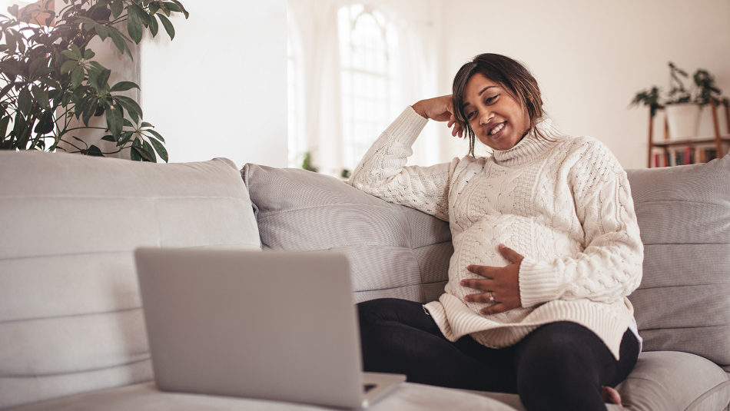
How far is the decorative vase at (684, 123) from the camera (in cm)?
403.1
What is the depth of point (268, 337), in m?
0.648
